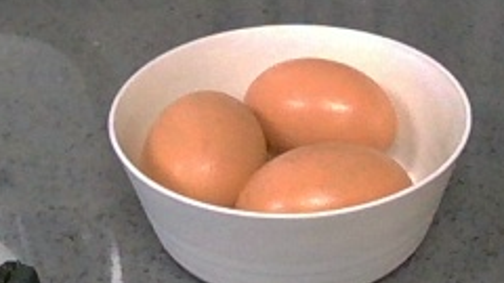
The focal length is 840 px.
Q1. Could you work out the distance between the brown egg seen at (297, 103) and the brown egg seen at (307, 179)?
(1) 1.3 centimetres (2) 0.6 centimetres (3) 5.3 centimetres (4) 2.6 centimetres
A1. 3

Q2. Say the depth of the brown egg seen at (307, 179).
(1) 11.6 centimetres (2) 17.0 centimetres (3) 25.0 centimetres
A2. 3

